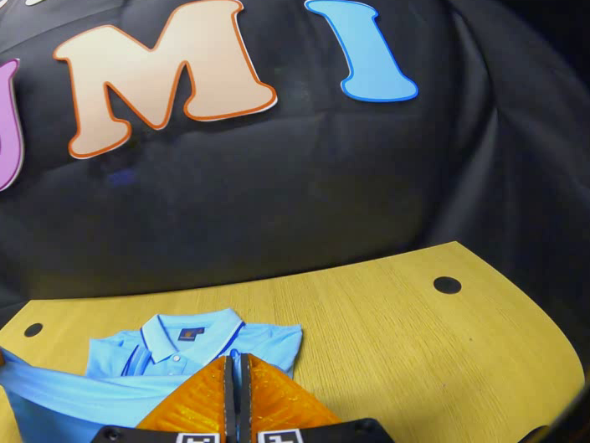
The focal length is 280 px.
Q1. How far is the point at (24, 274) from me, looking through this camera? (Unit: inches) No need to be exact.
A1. 14 in.

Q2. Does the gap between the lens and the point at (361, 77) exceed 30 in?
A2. No.

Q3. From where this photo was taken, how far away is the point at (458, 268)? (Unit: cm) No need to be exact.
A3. 46 cm.

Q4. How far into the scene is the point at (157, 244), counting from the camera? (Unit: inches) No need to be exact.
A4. 17 in.

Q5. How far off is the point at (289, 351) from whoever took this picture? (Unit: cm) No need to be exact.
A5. 31 cm.

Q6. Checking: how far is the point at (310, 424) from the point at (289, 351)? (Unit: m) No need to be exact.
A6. 0.27 m.

